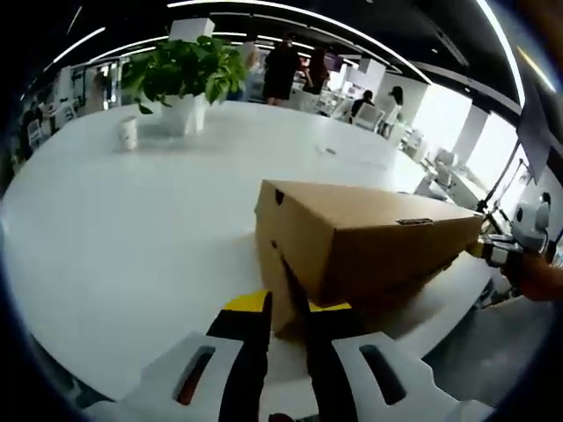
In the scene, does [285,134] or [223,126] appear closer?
[223,126]

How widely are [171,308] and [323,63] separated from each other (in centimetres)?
312.4

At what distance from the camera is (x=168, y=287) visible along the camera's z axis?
0.170m

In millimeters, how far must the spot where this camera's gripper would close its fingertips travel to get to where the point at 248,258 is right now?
120

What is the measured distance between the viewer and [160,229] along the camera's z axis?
8.82 inches

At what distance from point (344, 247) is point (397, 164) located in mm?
838

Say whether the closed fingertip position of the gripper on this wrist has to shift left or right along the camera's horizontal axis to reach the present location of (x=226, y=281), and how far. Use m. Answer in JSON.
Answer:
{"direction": "left", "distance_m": 0.070}

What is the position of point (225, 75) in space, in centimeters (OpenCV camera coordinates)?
(-17.6, -38.2, 40.5)

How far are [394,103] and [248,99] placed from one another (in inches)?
102.07

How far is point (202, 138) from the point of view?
459 mm

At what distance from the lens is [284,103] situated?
102.32 inches

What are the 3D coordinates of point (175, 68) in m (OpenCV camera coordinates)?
(-0.262, -0.330, 0.277)

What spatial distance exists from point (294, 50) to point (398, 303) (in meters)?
2.999

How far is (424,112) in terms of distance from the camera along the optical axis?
376.3cm

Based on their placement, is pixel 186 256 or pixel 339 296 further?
pixel 186 256

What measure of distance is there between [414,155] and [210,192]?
4.933 meters

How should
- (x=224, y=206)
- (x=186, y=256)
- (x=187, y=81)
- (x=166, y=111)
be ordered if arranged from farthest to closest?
(x=166, y=111) > (x=187, y=81) > (x=224, y=206) > (x=186, y=256)

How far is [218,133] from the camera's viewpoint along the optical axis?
1.663ft

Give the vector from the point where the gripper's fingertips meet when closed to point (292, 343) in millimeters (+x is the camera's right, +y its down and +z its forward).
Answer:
(8, 94, 39)

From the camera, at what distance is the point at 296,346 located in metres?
0.161

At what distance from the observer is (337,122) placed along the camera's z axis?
3.390ft

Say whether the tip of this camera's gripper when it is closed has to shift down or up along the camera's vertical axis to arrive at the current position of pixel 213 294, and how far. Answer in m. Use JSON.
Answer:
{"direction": "down", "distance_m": 0.046}

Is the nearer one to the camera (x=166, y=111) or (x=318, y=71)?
(x=166, y=111)

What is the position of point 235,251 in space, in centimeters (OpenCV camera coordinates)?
(-6.9, 5.6, 23.5)

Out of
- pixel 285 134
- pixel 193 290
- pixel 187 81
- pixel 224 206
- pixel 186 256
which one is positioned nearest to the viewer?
pixel 193 290

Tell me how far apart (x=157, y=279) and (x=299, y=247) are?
0.189 meters

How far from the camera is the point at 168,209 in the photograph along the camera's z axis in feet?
0.833
